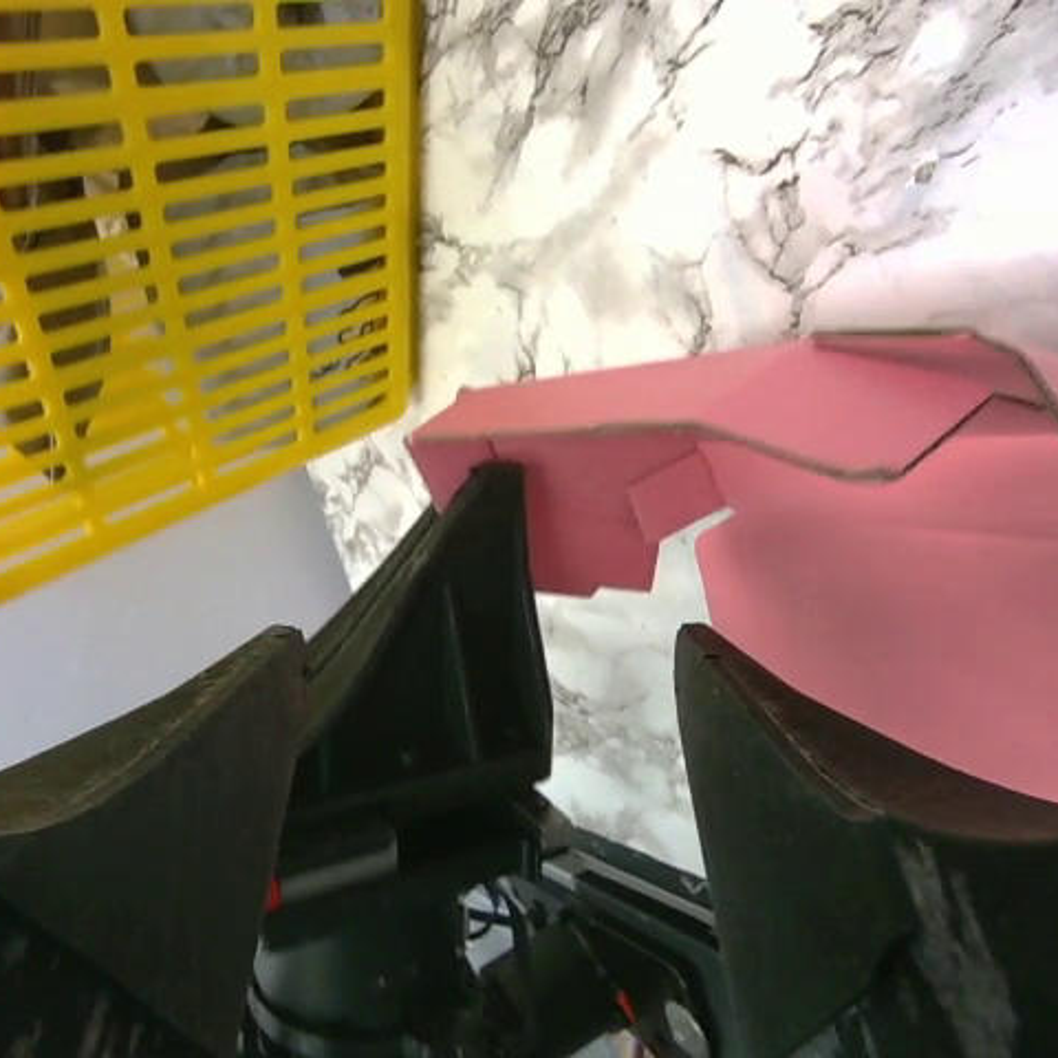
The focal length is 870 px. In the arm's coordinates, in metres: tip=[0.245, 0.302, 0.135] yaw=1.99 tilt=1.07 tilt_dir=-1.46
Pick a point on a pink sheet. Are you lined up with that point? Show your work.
Pink sheet: pixel (946, 501)
Where the gripper would land if lowered straight down: (942, 468)
Offset right in the image ≈ 0.003 m
Offset up in the image ≈ -0.008 m
Image right, in the arm's axes = (cos(yaw), sin(yaw)) = (cos(1.99), sin(1.99)) = (-0.407, 0.913)
Image up, in the arm's axes = (-sin(yaw), cos(yaw)) = (-0.913, -0.407)
Move = offset right × image right + offset up × image up = 0.003 × (-0.407, 0.913) + (-0.008) × (-0.913, -0.407) = (0.006, 0.006) m
Target = tip + move = (0.245, 0.302) + (0.006, 0.006) = (0.251, 0.308) m
Length of the move = √(0.006² + 0.006²) = 0.008 m
Lined up (within 0.02 m)? 0.008 < 0.02, so yes
